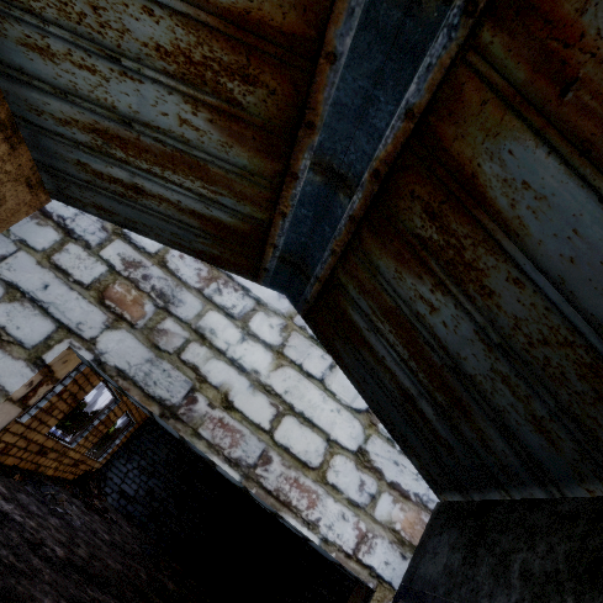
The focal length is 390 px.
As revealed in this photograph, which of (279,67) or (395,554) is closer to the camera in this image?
(279,67)

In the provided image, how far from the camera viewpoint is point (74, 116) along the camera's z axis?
2208mm

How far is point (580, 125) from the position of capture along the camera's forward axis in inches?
44.1

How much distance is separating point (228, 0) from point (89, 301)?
76.3 inches

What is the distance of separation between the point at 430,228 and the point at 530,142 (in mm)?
495

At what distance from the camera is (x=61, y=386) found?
10048mm

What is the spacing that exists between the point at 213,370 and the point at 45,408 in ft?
31.8

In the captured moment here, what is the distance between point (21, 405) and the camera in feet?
7.95

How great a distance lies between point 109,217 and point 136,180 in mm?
579

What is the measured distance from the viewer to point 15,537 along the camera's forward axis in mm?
6183

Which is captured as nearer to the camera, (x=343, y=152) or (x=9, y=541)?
(x=343, y=152)

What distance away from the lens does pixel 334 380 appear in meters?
2.80

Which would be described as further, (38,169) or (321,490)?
(38,169)

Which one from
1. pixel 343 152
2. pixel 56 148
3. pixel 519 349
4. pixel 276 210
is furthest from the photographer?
pixel 56 148

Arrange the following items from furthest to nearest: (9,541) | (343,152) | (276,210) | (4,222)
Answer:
(9,541) > (4,222) > (276,210) > (343,152)

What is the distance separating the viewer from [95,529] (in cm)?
1072

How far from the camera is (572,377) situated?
1441 millimetres

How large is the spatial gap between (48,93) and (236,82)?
1.10m

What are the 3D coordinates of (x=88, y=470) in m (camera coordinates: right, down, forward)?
(-9.12, 7.26, 16.38)

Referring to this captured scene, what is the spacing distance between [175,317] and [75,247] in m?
0.86

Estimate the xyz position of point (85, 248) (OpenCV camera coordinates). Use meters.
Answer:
(-1.51, -0.36, 2.81)

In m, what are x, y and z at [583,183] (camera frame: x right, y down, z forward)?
(0.82, -0.34, 1.17)

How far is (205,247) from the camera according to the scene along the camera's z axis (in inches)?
111
